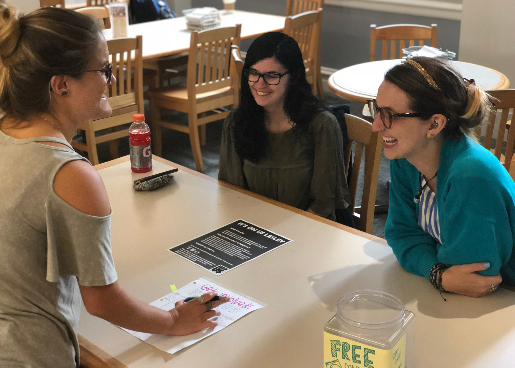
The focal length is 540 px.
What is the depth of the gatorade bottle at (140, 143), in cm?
194.5
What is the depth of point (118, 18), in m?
3.96
